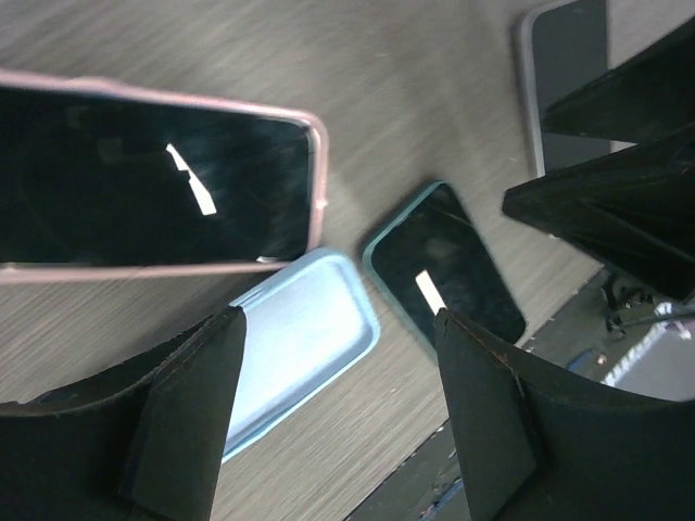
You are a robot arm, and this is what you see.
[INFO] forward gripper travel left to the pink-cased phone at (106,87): 80 mm
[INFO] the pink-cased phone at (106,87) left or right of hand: Left
